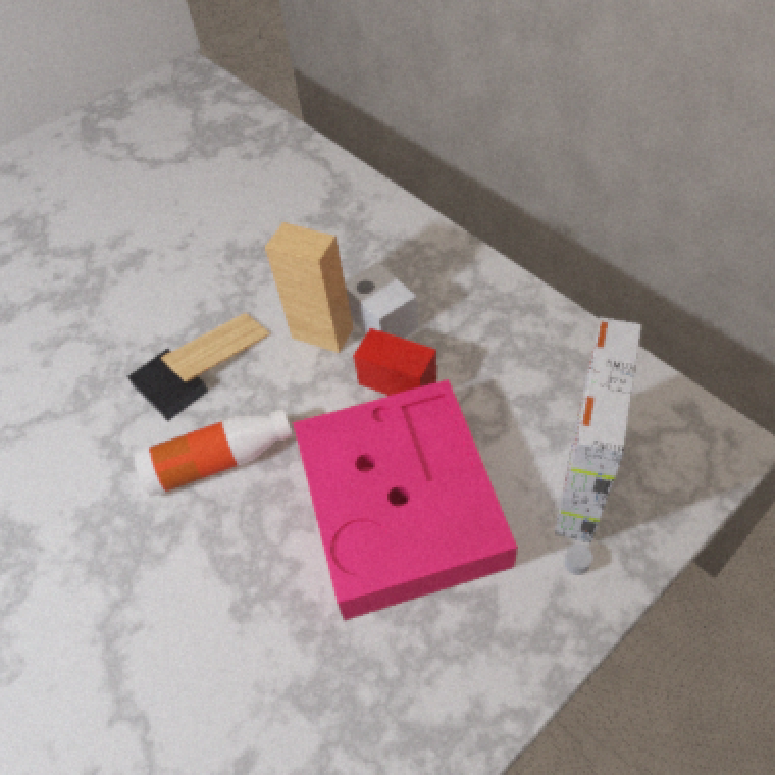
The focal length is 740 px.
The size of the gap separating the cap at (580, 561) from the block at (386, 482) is 4.6 cm.
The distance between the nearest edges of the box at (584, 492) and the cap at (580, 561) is 1.0 cm.
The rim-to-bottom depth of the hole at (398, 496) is 3.5 cm.
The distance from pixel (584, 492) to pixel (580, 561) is 8.3 cm.
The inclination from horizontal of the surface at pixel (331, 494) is 0°.
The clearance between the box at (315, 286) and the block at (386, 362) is 4.0 cm.
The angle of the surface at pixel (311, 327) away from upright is 0°.
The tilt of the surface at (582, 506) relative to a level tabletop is 90°.
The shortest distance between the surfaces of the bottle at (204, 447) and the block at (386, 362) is 8.7 cm.
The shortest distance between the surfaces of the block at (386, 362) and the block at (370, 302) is 1.2 cm.
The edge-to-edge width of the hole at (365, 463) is 1.9 cm.
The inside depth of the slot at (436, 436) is 0.5 cm.
